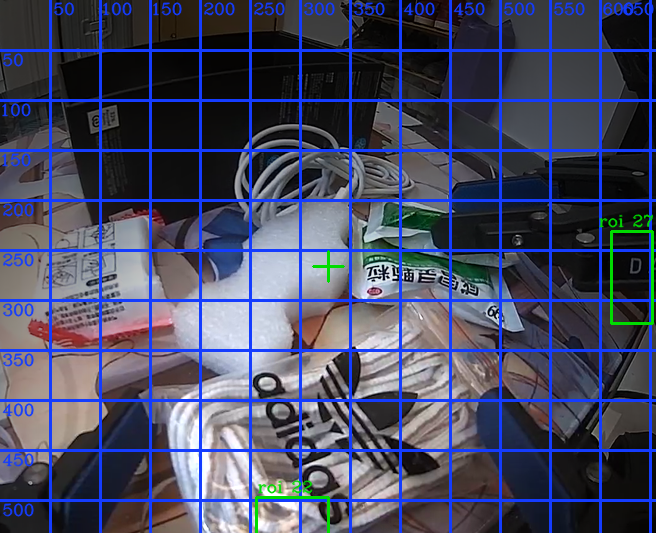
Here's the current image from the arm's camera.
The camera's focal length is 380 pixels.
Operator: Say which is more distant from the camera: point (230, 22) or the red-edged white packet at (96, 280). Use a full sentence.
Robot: Comparing point (230, 22) with the red-edged white packet at (96, 280), the object at greater depth is point (230, 22).
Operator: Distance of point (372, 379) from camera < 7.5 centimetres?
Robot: no
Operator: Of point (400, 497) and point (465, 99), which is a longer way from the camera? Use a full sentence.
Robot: Comparing how far point (400, 497) and point (465, 99) are from the camera, the farther is point (465, 99).
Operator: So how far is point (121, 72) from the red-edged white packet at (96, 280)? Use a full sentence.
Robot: The straight-line distance between point (121, 72) and the red-edged white packet at (96, 280) is 17.3 centimetres.
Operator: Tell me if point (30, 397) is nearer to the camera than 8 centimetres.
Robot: no
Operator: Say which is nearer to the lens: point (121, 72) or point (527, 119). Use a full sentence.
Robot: Weighing point (121, 72) against point (527, 119) for camera distance, the nearer is point (121, 72).
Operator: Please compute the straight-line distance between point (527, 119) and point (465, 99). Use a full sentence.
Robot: Going straight from point (527, 119) to point (465, 99) covers 31.1 centimetres.
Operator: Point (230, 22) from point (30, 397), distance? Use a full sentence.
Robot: In the real scene, point (230, 22) and point (30, 397) are separated by 264.3 centimetres, point to point.
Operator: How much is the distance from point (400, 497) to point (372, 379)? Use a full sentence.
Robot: The estimated distance from point (372, 379) to point (400, 497) is 3.8 centimetres.
